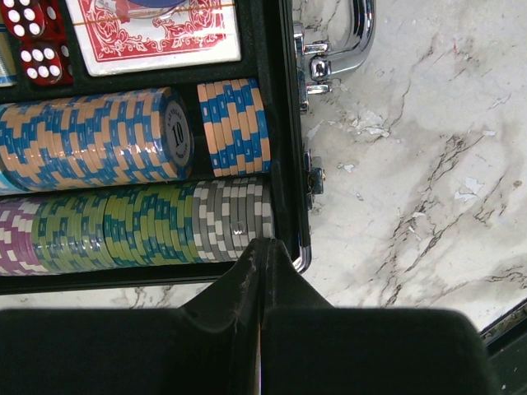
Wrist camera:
measured fingertip distance to the briefcase near 282,164 (millimetres) ... 34
